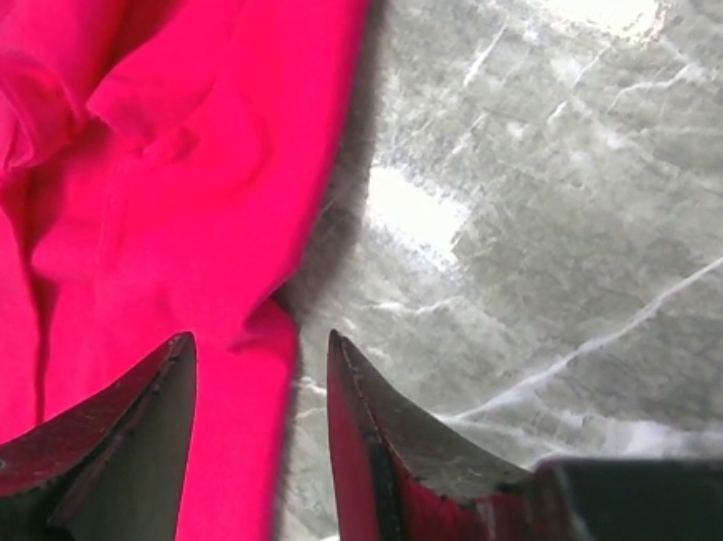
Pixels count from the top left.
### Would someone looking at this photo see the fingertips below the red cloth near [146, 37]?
Yes.

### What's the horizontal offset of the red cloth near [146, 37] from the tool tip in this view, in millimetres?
Left 42mm.

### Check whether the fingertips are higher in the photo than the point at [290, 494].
Yes.

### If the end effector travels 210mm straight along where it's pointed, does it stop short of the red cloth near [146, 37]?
No.

